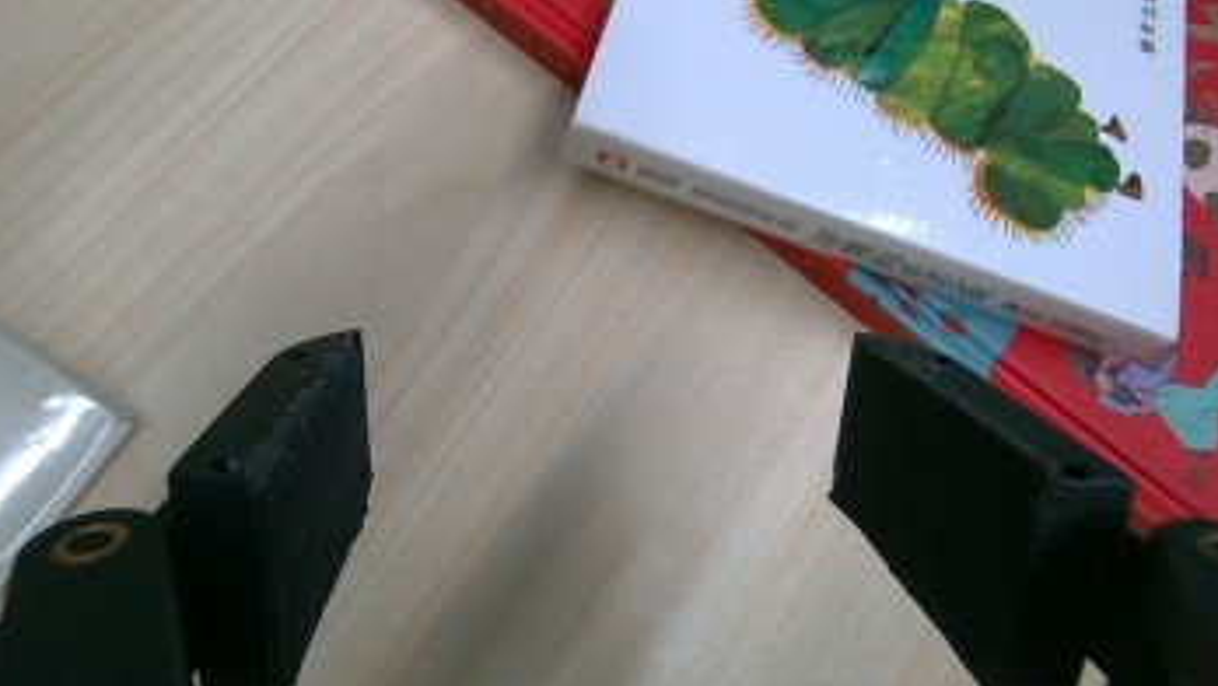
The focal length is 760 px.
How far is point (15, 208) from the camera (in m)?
0.153
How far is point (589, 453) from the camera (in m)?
0.155
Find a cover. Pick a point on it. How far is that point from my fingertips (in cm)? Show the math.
Where the fingertips would meet: at (603, 383), depth ≈ 11.4 cm
Cover: at (887, 82), depth ≈ 16.0 cm
Ahead = object depth − fingertip depth = 16.0 − 11.4 = 4.6 cm
Right of the fingertips ≈ 6.4 cm
Down from the fingertips ≈ -6.0 cm
Straight-line distance = √(ahead² + right² + down²) = √(4.6² + 6.4² + (-6.0)²) = 9.9 cm
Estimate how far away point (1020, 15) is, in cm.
16.9
